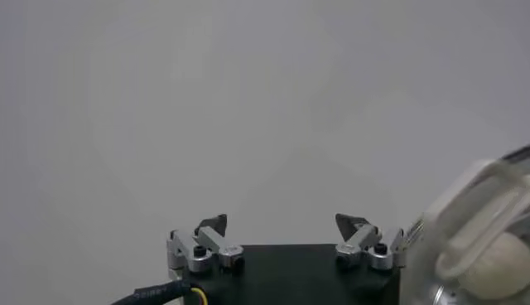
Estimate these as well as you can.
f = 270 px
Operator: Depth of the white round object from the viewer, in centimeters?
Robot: About 27.2 cm from the camera.
